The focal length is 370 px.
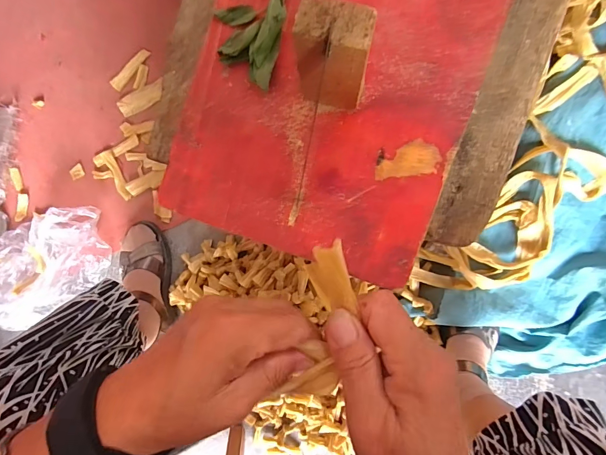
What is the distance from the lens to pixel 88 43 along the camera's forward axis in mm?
714

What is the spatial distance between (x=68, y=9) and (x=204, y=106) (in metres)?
0.688

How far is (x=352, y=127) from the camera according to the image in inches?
9.20

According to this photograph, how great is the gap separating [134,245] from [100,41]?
0.394 metres

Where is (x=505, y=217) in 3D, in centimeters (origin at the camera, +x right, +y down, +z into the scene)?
(30.7, -1.3, 58.6)

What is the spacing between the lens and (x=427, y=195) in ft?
0.756

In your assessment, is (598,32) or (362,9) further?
(598,32)

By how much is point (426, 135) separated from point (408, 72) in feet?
0.125

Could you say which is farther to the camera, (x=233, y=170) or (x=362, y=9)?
(x=233, y=170)

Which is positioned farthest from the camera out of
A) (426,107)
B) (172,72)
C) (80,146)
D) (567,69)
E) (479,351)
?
(80,146)

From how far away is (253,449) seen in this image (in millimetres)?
660

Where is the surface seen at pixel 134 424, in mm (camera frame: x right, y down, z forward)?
(-82, 96, 169)

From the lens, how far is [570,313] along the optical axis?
58.3cm

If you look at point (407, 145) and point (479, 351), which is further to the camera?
point (479, 351)

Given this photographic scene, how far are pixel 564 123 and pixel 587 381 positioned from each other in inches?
17.13

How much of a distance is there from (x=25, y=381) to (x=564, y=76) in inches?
27.16

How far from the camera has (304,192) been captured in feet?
0.767

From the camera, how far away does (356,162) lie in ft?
0.763

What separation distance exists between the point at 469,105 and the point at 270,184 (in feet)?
0.416

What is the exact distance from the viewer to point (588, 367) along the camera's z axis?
2.087 feet

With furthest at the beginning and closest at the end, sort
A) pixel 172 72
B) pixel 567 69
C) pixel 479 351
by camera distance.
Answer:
pixel 479 351 > pixel 567 69 > pixel 172 72

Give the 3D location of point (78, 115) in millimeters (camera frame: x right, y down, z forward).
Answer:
(-430, -211, 709)

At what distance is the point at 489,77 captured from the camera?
0.792ft
